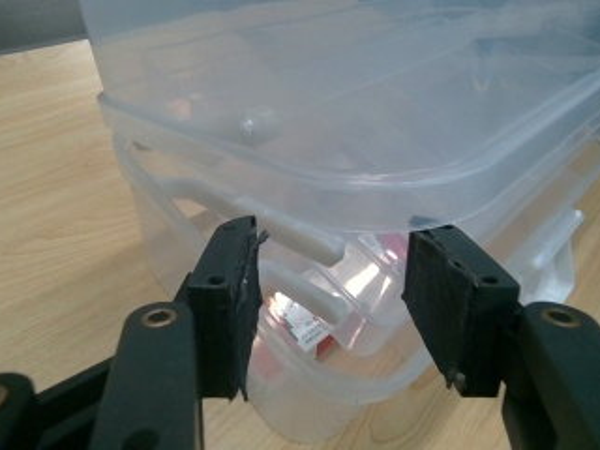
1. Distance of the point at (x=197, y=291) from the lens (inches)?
2.9 in
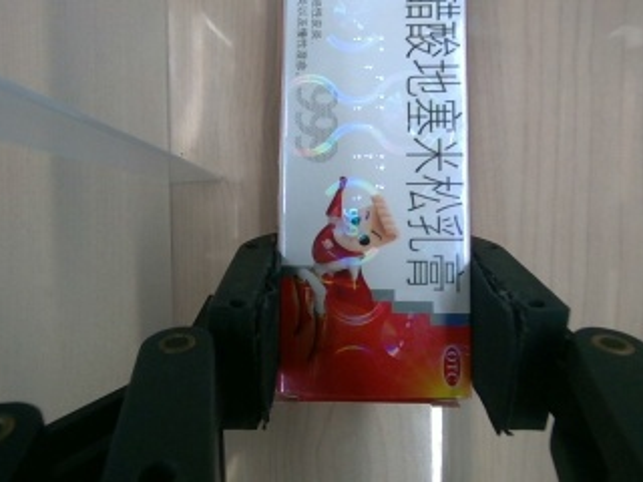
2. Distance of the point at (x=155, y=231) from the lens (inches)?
5.2 in
